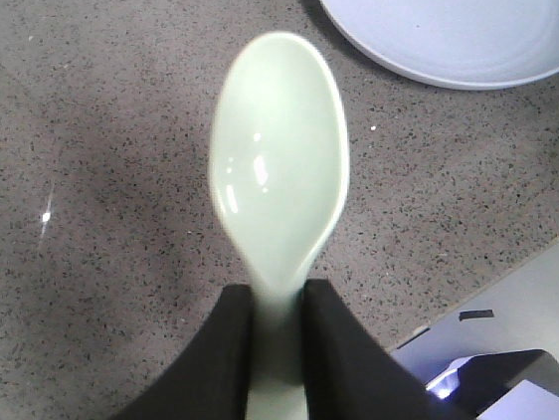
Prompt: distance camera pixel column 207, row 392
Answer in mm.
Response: Looks like 73 mm.

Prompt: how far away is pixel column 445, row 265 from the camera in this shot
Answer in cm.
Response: Roughly 30.1 cm from the viewpoint.

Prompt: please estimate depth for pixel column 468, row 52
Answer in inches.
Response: The camera is 13.4 in from pixel column 468, row 52.

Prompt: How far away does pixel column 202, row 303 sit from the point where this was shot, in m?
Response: About 0.289 m from the camera.

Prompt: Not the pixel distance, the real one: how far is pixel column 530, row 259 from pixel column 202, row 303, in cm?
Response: ~20.1 cm

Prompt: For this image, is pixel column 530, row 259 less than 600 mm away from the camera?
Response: yes

